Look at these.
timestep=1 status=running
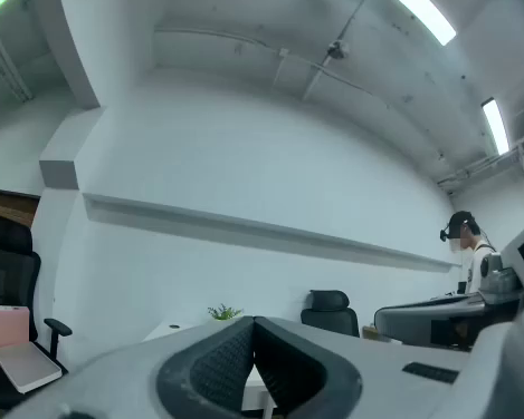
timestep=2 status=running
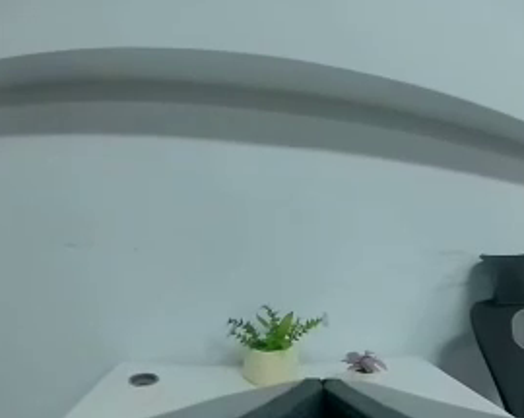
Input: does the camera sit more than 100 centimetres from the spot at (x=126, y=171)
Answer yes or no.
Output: No.
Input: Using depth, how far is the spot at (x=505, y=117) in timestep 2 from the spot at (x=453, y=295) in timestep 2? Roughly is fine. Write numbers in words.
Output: Fifty-eight centimetres.
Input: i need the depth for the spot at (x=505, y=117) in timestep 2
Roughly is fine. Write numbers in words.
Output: Sixty-eight centimetres.
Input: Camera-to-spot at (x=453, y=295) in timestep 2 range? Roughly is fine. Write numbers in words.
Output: Seventy-five centimetres.
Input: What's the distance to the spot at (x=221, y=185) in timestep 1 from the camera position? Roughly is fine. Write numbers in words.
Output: One hundred thirteen centimetres.
